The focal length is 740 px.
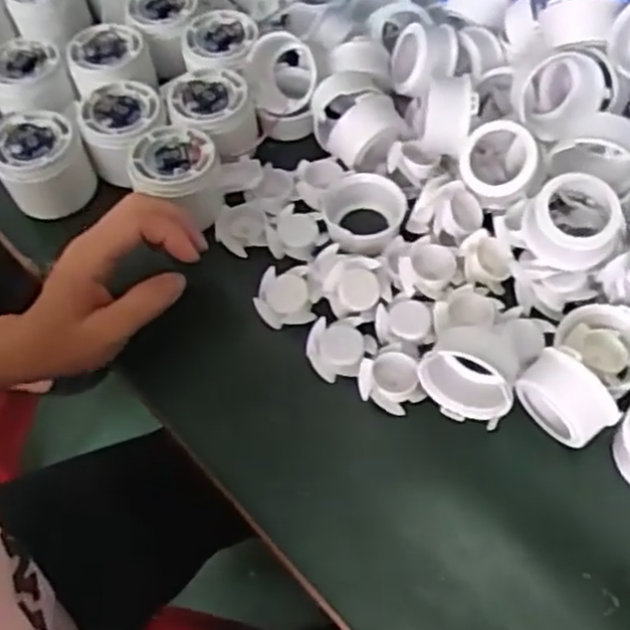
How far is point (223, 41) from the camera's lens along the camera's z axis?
535 mm

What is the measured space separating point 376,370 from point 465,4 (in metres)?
0.281

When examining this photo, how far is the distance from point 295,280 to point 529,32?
0.237 metres

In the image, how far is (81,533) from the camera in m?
0.543

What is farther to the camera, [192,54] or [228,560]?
[228,560]

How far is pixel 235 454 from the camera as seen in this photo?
1.385 feet

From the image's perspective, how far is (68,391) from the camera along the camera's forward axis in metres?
1.096

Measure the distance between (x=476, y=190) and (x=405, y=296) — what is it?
0.082 metres

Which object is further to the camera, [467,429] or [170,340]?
[170,340]

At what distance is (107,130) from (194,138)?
5.9 cm

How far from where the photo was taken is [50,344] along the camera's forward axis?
17.03 inches

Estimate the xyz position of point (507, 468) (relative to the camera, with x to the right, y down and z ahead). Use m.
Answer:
(0.109, 0.087, 0.414)

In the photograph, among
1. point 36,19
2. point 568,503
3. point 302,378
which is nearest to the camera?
point 568,503

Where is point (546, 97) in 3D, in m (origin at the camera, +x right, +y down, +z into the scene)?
(0.153, -0.143, 0.486)

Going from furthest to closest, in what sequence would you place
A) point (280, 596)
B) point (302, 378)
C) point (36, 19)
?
point (280, 596) > point (36, 19) > point (302, 378)

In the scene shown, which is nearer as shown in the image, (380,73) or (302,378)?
(302,378)

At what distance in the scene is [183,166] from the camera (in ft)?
1.562

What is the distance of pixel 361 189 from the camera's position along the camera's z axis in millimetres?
500

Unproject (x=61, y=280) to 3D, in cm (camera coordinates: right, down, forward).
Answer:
(-14.4, -1.9, 42.5)

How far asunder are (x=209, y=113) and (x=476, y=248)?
0.656 ft

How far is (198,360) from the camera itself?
46.2 centimetres

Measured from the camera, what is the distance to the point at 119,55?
530 mm

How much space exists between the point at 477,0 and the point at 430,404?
11.62 inches
